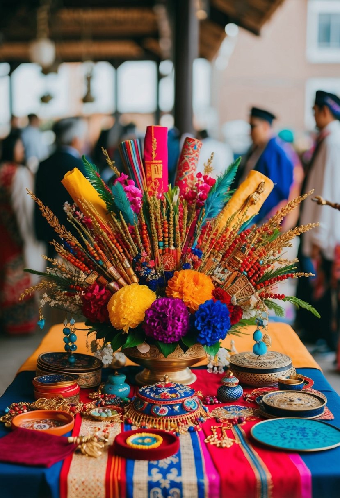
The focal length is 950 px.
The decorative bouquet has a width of 0.7 m.
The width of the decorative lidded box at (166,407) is 0.2 m.
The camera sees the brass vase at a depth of 2.3 m.
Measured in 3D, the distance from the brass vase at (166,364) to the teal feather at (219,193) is 0.4 m.
